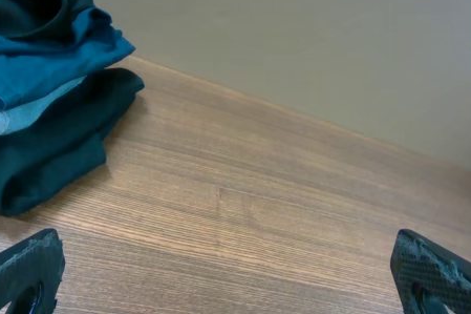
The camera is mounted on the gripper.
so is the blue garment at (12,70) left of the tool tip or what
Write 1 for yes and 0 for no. 1
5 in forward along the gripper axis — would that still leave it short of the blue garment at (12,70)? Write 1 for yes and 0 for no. 1
